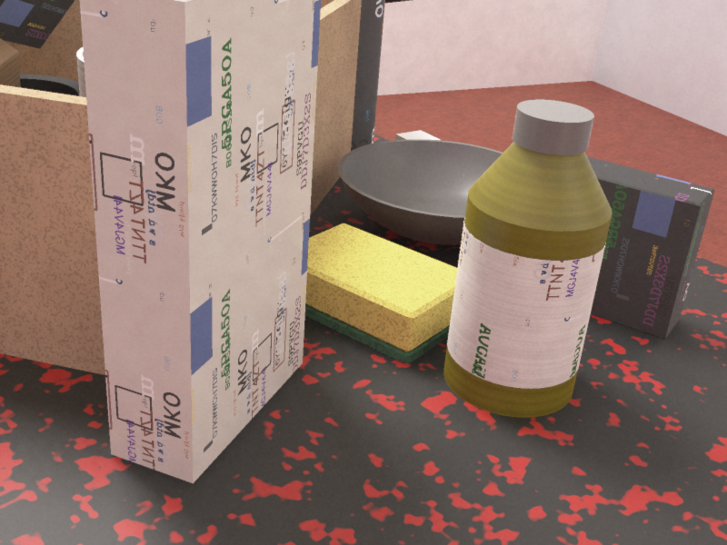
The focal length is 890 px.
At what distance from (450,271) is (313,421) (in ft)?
0.373

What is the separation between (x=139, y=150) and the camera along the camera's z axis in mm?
274

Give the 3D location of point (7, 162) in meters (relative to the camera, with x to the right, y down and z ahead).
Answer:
(-0.140, -0.043, 0.349)

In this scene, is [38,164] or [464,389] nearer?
[38,164]

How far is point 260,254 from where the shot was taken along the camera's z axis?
13.11 inches

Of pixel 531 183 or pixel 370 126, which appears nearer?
pixel 531 183

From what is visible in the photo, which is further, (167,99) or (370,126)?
(370,126)

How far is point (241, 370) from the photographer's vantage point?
342mm

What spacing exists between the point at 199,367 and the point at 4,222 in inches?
4.58

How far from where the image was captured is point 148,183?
27.8 centimetres

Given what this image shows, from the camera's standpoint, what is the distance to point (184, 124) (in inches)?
10.40

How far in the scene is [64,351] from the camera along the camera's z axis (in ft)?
1.259

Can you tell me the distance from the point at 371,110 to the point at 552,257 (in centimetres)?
32.7

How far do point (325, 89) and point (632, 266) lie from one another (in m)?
0.212

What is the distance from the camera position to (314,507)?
321 mm

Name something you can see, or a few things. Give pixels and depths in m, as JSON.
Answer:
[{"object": "sponge", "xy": [379, 292], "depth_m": 0.412}, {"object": "bowl", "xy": [416, 184], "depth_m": 0.588}, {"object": "bottle", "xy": [528, 267], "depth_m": 0.347}]

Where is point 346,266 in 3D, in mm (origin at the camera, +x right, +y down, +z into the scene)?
(-8, -3, 434)

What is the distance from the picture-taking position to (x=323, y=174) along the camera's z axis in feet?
1.860
